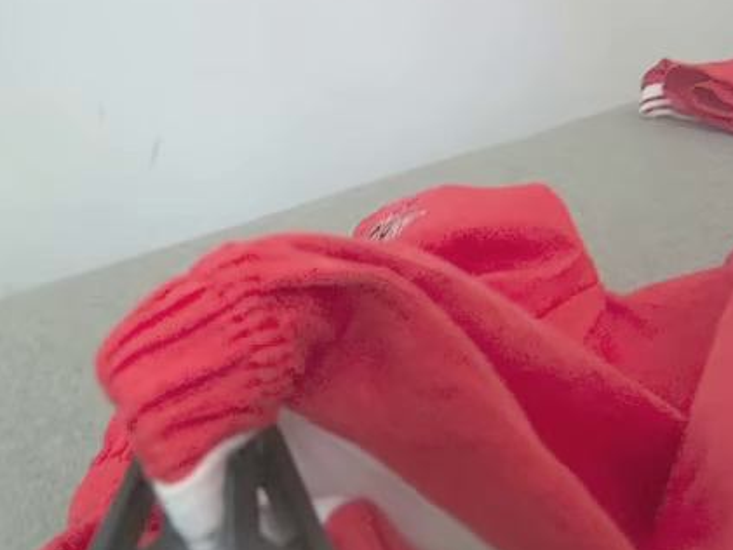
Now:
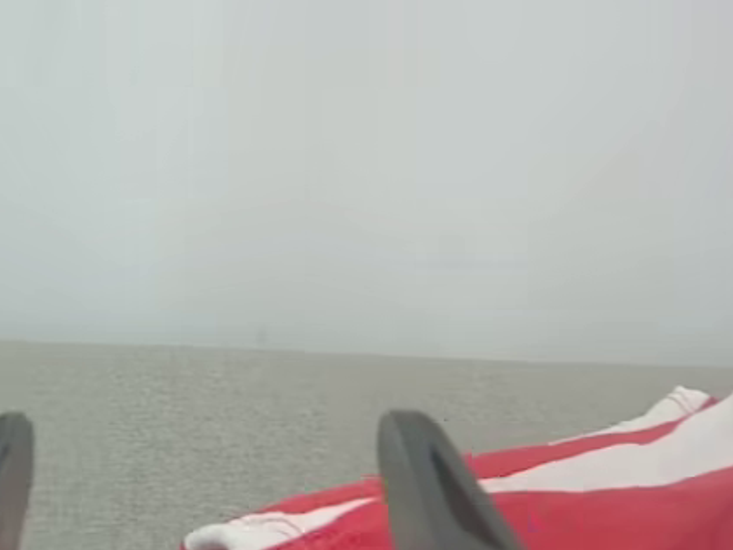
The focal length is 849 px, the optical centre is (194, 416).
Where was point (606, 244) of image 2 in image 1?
[281, 81]
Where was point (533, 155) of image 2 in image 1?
[180, 22]
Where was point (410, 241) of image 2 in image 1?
[102, 141]
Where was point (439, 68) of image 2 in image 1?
out of view
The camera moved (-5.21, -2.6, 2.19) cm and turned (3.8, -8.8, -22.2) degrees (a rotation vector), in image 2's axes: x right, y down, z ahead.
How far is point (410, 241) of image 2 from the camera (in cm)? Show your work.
In image 1: (102, 141)
Lens distortion: small
Corrected for the turn = (102, 141) rotated by (-3.8, 8.8, 22.2) degrees = (328, 210)
Disparity in x = 328 - 410 = -82 px
Pixels from centre = 328 - 194 = 134 px
Depth = (focal length * move right - pixels from centre * move ahead) / disparity = (849 * (-5.21) - 134 * 2.19) / (-82) = (-4423.29 - 293.46) / (-82) = -4716.75 / (-82) = 57.5 cm
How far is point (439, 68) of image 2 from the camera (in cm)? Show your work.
In image 1: out of view, so can't triangulate
Depth by eye ≈ 51.7 cm
